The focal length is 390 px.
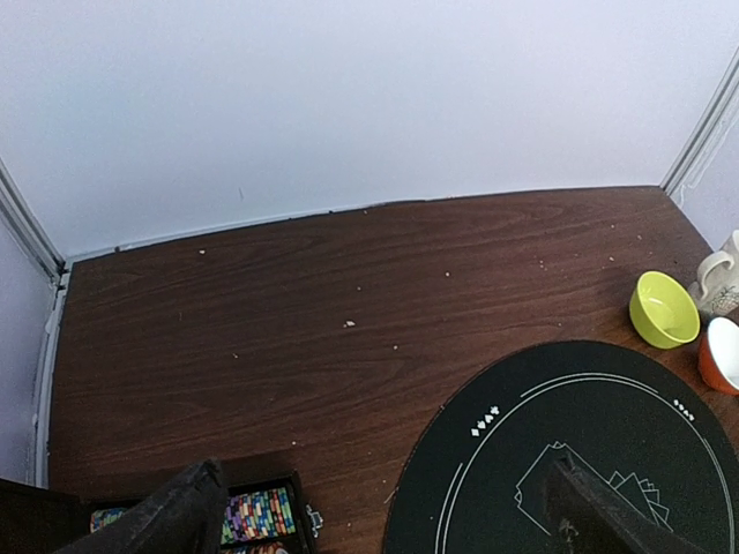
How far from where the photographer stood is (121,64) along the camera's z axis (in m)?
0.29

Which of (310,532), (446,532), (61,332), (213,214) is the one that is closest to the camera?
(310,532)

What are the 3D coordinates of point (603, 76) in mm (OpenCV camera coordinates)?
(331, -315, 453)

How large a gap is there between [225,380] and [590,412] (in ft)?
1.28

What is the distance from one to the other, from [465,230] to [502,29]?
0.27 meters

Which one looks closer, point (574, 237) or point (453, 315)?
point (453, 315)

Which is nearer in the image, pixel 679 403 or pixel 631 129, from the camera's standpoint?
pixel 679 403

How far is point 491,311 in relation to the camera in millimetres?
446

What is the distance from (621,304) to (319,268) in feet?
1.36

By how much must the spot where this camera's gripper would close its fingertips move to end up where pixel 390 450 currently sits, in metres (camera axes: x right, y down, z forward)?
(0.009, 0.098, 0.245)

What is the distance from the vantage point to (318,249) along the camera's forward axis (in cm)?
47.5

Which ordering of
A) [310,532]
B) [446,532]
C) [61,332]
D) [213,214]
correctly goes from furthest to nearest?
[213,214] > [61,332] > [446,532] > [310,532]

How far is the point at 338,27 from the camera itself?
0.34 metres

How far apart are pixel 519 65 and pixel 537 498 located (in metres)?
0.50

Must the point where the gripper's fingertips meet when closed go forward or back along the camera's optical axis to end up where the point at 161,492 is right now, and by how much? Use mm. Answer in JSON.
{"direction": "back", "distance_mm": 23}

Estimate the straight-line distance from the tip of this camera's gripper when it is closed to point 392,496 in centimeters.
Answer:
25.7

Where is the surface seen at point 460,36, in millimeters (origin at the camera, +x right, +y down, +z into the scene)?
(91, -288, 373)

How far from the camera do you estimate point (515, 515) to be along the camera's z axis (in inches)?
12.03

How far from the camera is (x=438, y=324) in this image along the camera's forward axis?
42.6 cm

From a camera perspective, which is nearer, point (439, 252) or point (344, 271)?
point (344, 271)

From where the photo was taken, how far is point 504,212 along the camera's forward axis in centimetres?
55.6

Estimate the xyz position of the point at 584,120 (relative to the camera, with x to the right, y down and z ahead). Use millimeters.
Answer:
(322, -265, 515)

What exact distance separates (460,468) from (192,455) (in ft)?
0.83

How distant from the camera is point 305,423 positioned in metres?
0.35

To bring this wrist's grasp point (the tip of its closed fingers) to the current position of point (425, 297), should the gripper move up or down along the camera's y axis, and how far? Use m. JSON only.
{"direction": "up", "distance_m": 0.043}

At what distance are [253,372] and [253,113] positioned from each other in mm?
281

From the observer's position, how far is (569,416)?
0.37 meters
